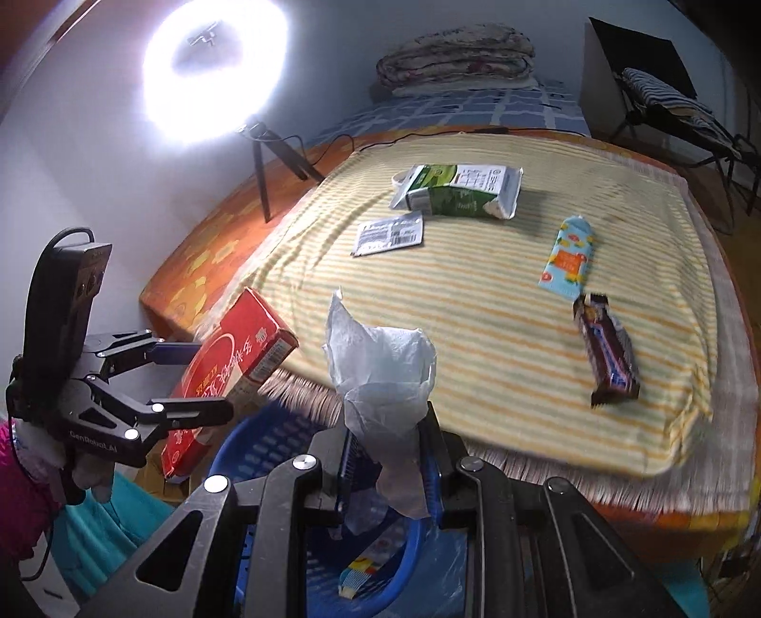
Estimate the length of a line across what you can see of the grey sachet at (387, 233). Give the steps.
Real span ≈ 8.0 cm
Edge pixels: (355, 240), (424, 226)
Apparent span = √((424 − 355)² + (240 − 226)²) = 70 px
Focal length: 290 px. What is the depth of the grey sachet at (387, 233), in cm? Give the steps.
Depth = focal length × real span / apparent span = 290 × 8.0 / 70 = 33.1 cm
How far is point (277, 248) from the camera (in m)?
0.36
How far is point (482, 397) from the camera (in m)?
0.18
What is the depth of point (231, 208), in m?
0.66
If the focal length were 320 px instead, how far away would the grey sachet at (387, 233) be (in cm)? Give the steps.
Depth = focal length × real span / apparent span = 320 × 8.0 / 70 = 36.6 cm
